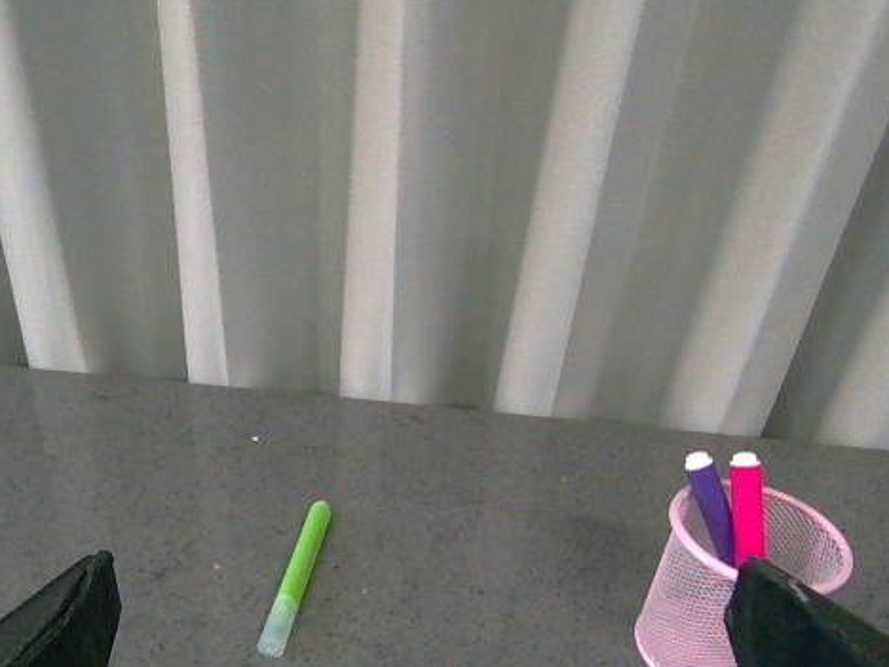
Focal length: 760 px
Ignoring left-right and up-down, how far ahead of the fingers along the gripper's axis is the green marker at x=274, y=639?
9.6 inches from the fingertips.
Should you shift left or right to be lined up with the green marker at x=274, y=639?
Hmm, left.
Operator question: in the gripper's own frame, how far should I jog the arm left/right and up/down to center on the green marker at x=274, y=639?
The gripper should go 2.0 inches to the left and 10.2 inches down.
